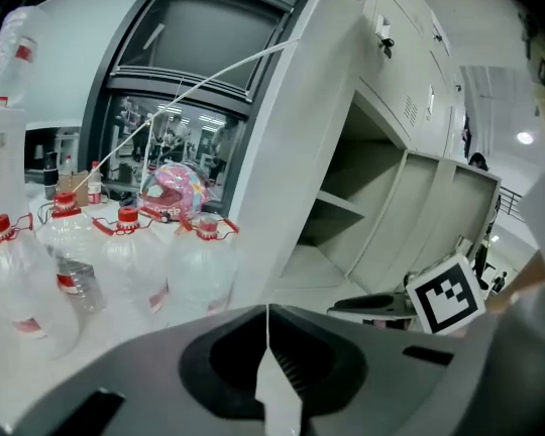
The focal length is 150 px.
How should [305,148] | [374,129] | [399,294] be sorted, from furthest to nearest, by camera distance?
[374,129] > [305,148] > [399,294]

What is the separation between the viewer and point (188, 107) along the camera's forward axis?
72.8cm

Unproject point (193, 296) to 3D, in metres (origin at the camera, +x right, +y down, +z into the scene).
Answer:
(-0.265, 0.259, 0.433)

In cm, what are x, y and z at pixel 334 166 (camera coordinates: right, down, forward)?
(25.7, -21.8, 60.3)

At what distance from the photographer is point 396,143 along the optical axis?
1.078 feet

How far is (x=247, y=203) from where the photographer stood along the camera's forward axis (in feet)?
1.86

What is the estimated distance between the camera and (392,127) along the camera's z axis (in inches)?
11.10

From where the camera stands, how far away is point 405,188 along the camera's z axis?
0.34 meters

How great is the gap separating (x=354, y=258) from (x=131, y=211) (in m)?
0.69

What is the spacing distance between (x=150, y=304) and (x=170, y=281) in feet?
0.38

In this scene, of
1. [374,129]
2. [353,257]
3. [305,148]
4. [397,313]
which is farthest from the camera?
[353,257]

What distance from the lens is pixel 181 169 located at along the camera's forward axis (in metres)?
0.63

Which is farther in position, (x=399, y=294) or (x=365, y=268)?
(x=365, y=268)

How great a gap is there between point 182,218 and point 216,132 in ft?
2.26

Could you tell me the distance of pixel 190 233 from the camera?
1.484ft

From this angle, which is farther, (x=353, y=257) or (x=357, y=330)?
(x=353, y=257)

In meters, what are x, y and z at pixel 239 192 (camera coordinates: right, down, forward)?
(-0.178, -0.142, 0.820)

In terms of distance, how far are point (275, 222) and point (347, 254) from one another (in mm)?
293

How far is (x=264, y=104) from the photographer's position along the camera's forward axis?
708mm

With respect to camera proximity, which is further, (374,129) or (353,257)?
(353,257)

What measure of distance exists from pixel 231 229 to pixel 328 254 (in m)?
0.38

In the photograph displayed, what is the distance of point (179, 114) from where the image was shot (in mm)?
732

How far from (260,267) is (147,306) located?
0.44 m
